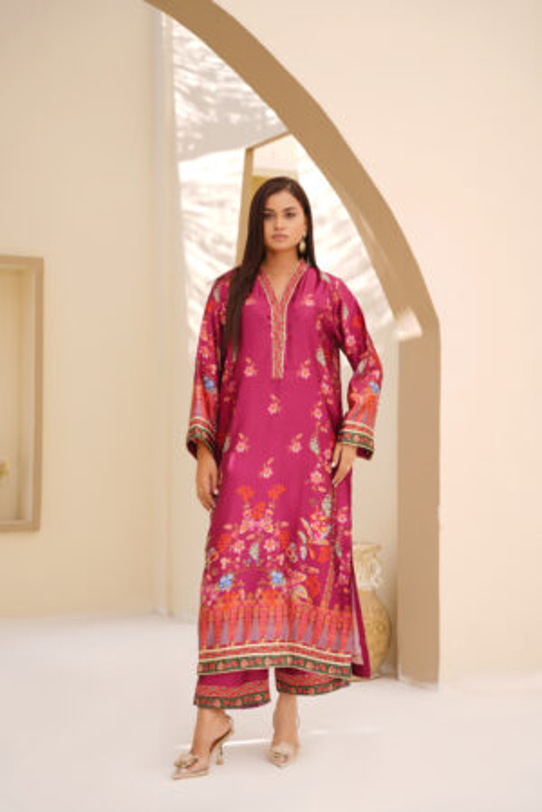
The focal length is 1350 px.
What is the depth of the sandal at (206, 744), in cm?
387.4
